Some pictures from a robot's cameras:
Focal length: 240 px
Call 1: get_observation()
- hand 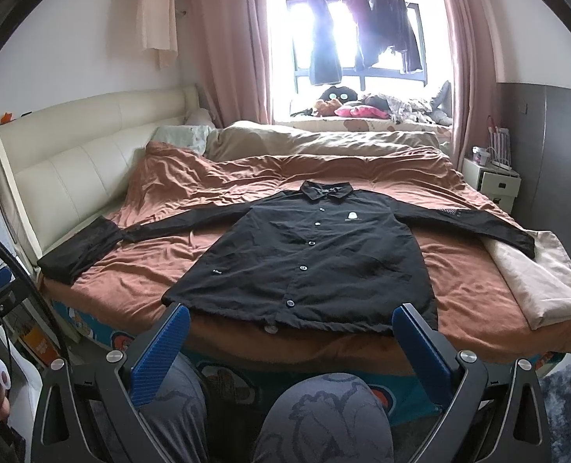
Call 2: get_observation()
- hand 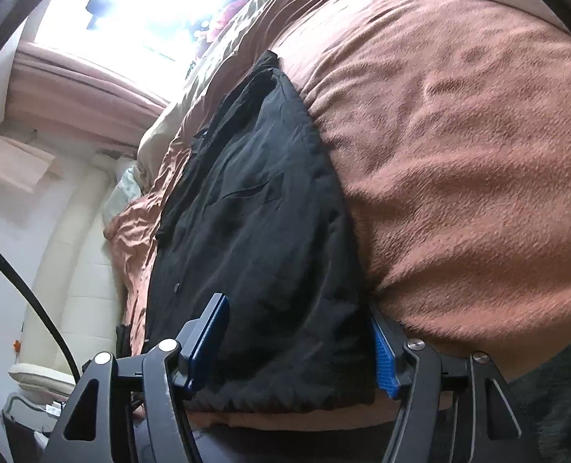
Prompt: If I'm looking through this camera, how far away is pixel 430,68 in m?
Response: 0.119 metres.

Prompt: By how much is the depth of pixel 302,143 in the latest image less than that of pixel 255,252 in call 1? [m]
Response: 0.399 metres.

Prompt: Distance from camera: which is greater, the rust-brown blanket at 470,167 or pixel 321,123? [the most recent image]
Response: Pixel 321,123.

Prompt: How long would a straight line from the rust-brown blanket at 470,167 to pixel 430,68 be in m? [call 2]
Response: 0.092 metres.

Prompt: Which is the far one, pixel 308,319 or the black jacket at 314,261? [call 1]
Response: The black jacket at 314,261.

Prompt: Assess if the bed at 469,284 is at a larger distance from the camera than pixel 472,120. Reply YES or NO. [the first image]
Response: NO.

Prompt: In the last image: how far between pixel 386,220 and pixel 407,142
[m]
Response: 0.049 metres.

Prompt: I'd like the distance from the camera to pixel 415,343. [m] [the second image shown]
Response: 0.069 metres.

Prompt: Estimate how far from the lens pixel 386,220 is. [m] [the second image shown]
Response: 0.123 metres.

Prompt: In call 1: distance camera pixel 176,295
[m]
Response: 0.434 metres.

